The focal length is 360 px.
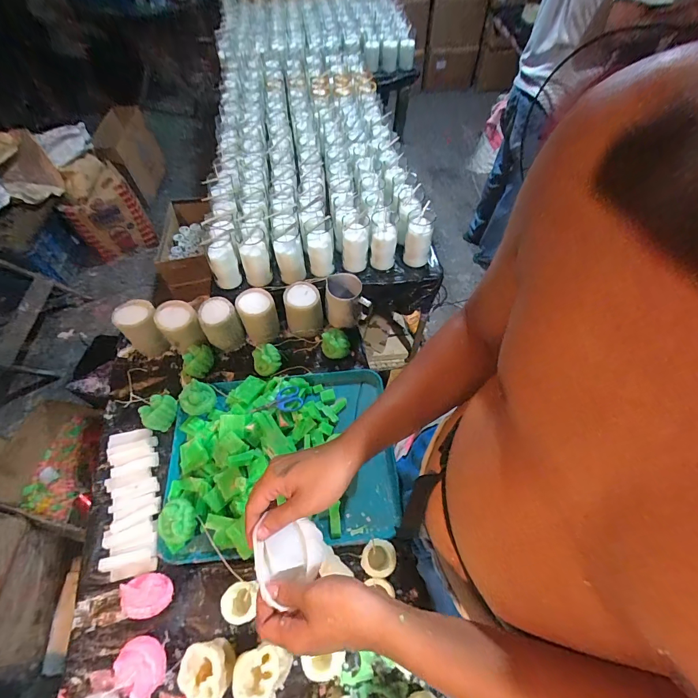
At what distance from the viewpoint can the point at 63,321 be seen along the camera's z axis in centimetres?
165.6

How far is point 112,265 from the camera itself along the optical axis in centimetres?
184.8

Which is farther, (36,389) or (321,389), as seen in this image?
(36,389)

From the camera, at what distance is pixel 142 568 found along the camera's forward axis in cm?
61.9

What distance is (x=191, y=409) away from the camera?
73.8 centimetres

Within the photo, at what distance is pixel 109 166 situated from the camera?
71.93 inches

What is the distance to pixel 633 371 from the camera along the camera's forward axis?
20.7 cm

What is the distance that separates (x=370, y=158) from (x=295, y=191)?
0.864 ft

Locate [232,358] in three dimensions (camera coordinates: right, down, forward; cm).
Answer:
(-26.3, 2.2, 82.3)

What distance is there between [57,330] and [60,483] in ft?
2.370

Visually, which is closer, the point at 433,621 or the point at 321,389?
the point at 433,621

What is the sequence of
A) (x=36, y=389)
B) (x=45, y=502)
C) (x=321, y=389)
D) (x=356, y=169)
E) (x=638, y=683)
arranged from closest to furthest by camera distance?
1. (x=638, y=683)
2. (x=321, y=389)
3. (x=356, y=169)
4. (x=45, y=502)
5. (x=36, y=389)

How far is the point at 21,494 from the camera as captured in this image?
1.205 meters

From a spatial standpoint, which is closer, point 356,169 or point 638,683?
point 638,683

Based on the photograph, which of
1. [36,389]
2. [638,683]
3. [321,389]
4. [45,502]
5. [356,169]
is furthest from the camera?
[36,389]

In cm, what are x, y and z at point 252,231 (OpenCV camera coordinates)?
(-22.2, -27.1, 83.3)

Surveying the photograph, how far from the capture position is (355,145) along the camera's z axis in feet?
3.550

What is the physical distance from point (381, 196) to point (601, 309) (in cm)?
81.3

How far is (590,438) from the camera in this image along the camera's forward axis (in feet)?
0.772

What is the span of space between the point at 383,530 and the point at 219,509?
0.299m

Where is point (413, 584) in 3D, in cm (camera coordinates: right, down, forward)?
(10.6, 38.7, 59.7)

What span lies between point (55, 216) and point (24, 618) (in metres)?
1.519

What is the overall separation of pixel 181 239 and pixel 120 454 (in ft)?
3.957
